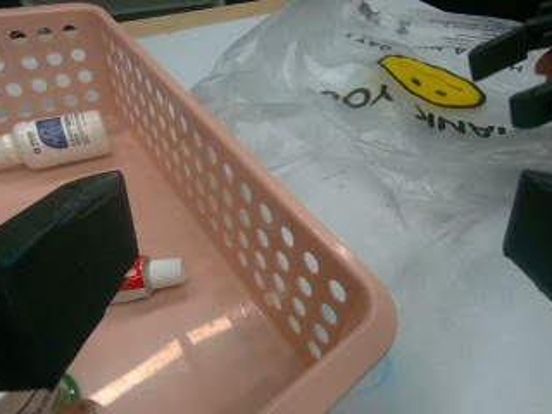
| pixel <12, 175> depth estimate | 26.1 centimetres. |
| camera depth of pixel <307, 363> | 17.5 centimetres. |
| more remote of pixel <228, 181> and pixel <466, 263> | Pixel <466, 263>. |
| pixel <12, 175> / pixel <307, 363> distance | 22.9 centimetres. |
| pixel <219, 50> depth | 41.0 centimetres. |
